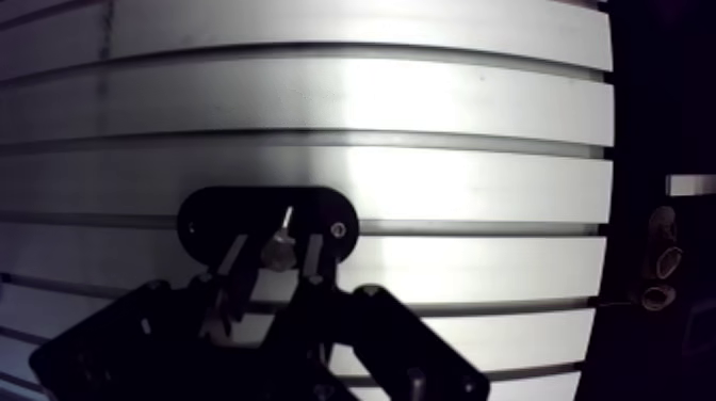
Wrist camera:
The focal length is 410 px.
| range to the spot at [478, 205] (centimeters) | 22.8 |
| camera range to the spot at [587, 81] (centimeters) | 21.6 |
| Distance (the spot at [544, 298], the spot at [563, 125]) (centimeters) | 10.9 |
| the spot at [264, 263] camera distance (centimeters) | 17.9 |
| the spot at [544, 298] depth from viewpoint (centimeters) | 23.6 |
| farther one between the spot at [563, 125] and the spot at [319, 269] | spot at [563, 125] |
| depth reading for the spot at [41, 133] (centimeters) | 21.9 |
